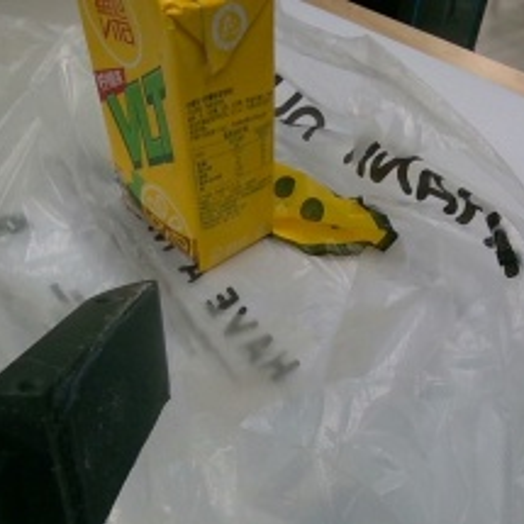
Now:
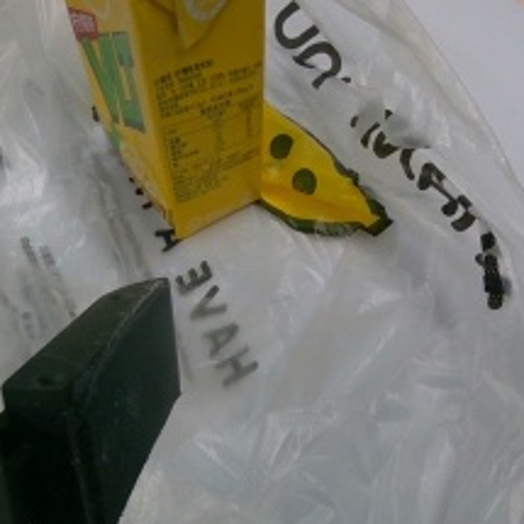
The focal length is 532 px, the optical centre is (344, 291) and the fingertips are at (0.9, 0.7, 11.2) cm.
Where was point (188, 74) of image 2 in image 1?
[213, 100]
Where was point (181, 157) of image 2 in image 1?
[207, 181]
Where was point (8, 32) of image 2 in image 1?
[33, 110]
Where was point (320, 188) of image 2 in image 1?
[327, 213]
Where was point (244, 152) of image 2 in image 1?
[260, 179]
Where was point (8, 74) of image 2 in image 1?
[30, 149]
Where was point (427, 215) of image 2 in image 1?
[431, 216]
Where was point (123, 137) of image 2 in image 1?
[145, 181]
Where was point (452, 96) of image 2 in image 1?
[434, 109]
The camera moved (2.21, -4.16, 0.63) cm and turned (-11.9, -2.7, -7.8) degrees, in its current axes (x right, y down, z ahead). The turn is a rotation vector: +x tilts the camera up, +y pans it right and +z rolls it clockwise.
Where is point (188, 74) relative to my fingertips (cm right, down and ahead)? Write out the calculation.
In image 1: (213, 100)
Lens distortion: small
Corrected for the turn = (213, 100) rotated by (11.9, 2.7, 7.8) degrees = (264, -51)
Shift in y = -51 - 74 = -125 px
Pixels from centre = -51 - 291 = -342 px
Depth = (focal length * move down - pixels from centre * move ahead) / shift = (532 * (-4.16) - (-342) * 0.63) / (-125) = (-2213.12 - (-215.46)) / (-125) = -1997.66 / (-125) = 16.0 cm
Right of the camera = (x - centre x) * depth / focal length = (188 - 344) * 16.0 / 532 = -4.7 cm
Down from the camera = (y - centre y) * depth / focal length = (74 - 291) * 16.0 / 532 = -6.5 cm
Offset = (right, down, depth) - fingertips = (-4.7, -6.5, 16.0) - (0.9, 0.7, 11.2) = (-5.6, -7.2, 4.8) cm
Would closing now pinch that exact spot? no
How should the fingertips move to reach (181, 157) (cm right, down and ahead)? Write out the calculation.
In image 1: (207, 181)
Lens distortion: small
Corrected for the turn = (207, 181) rotated by (11.9, 2.7, 7.8) degrees = (250, 43)
Shift in y = 43 - 157 = -114 px
Pixels from centre = 43 - 291 = -248 px
Depth = (focal length * move down - pixels from centre * move ahead) / shift = (532 * (-4.16) - (-248) * 0.63) / (-114) = (-2213.12 - (-156.24)) / (-114) = -2056.88 / (-114) = 18.0 cm
Right of the camera = (x - centre x) * depth / focal length = (181 - 344) * 18.0 / 532 = -5.5 cm
Down from the camera = (y - centre y) * depth / focal length = (157 - 291) * 18.0 / 532 = -4.5 cm
Offset = (right, down, depth) - fingertips = (-5.5, -4.5, 18.0) - (0.9, 0.7, 11.2) = (-6.4, -5.2, 6.8) cm
Would closing now pinch that exact spot? no
